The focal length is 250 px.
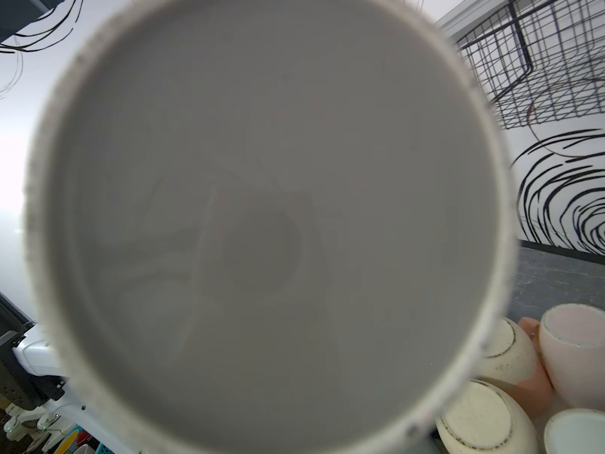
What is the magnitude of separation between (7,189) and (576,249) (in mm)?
1186

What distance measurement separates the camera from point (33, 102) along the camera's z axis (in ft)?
1.738

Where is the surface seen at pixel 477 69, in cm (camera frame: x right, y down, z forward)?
(25.9, -22.0, 40.1)

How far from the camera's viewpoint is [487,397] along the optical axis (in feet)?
0.960

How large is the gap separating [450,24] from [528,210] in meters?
0.366

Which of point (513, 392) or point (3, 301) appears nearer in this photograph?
point (513, 392)

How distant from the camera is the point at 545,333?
30.9 cm

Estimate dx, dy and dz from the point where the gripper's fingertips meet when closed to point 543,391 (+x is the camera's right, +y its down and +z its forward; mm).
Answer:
(292, 132, 232)

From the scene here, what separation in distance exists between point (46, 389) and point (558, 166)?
83.5 cm

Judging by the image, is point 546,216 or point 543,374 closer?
point 543,374

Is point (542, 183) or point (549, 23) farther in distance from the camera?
point (542, 183)

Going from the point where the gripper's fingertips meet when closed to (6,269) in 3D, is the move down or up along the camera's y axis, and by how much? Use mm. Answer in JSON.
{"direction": "down", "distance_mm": 46}

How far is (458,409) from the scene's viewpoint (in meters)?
0.298

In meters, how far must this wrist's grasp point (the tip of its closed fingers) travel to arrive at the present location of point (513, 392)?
0.366

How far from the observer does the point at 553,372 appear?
0.317 meters

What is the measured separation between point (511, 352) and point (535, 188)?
0.336 meters

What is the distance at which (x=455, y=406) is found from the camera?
0.301 meters

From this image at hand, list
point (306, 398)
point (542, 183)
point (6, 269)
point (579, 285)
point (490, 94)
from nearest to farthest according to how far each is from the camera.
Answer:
1. point (306, 398)
2. point (490, 94)
3. point (579, 285)
4. point (542, 183)
5. point (6, 269)

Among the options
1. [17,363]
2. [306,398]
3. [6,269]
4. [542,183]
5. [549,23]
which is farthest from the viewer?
[6,269]

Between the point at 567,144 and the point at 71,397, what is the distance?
0.814 metres

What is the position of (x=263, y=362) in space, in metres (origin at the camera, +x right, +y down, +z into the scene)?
(-0.010, 0.031, 0.062)

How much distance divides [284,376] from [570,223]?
639mm

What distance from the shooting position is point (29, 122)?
1.742 ft

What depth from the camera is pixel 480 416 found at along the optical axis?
0.283m

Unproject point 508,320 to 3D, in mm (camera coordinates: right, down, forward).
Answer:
(259, 111, 346)

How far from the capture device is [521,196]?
54.0 centimetres

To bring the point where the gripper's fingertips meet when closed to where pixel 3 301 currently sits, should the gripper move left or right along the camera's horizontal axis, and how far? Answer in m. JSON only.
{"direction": "left", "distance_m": 0.711}
